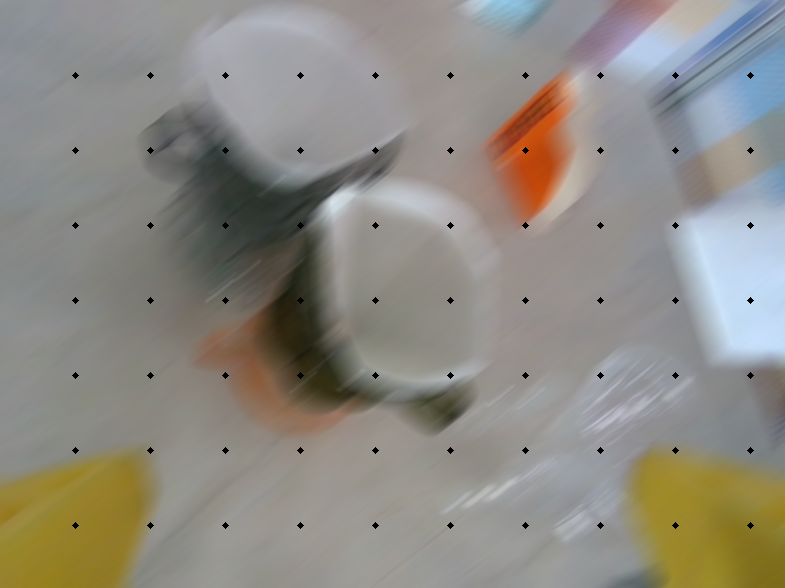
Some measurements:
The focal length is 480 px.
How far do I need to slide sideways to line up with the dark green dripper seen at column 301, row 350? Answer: 50 mm left.
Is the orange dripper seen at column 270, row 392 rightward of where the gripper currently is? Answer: Nope.
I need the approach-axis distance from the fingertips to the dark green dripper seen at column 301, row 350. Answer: 173 mm.
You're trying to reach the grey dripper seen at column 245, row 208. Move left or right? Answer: Left.
